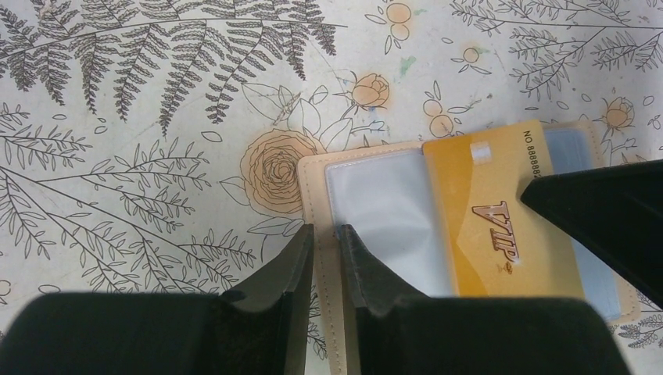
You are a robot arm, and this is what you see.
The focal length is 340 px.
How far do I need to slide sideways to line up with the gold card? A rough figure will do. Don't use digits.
right eight centimetres

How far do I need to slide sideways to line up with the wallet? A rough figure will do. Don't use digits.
right two centimetres

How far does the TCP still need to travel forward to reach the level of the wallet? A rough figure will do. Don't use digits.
two centimetres

